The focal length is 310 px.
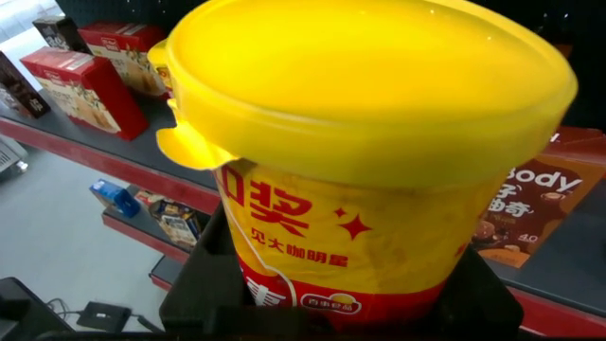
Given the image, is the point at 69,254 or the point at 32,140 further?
the point at 69,254

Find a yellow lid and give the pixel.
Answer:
[368, 85]

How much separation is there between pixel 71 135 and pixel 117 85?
0.211 metres

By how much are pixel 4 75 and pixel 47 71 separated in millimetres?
196

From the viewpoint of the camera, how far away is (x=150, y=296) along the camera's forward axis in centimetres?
145.4

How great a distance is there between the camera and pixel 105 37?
0.618 metres

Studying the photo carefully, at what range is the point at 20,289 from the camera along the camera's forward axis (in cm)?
51.9

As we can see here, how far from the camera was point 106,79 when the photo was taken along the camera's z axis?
0.528m

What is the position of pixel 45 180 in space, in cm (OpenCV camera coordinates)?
(-175.8, 7.2, 208.3)

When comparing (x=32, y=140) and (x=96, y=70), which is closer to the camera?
(x=96, y=70)

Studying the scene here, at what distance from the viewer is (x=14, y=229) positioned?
6.050 ft

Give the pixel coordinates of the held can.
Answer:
(360, 189)

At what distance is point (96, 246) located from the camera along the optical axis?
168.8 centimetres

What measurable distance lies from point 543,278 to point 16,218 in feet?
8.526

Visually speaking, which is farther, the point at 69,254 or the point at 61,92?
the point at 69,254

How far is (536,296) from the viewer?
1.058 ft

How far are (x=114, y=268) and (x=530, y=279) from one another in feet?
5.890

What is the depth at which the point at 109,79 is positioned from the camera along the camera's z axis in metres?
0.532

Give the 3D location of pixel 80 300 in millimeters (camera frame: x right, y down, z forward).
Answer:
(-1091, 648, 1492)
